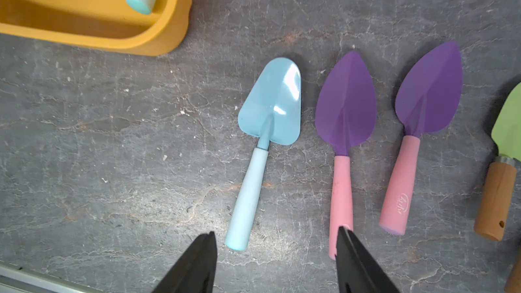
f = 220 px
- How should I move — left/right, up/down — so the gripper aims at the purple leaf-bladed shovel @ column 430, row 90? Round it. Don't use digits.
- right: seven inches / up: zero inches
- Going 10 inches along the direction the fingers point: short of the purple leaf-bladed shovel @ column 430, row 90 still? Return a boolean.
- false
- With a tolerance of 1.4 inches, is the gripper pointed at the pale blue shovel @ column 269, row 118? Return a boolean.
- true
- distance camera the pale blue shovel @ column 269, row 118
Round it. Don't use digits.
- ten inches
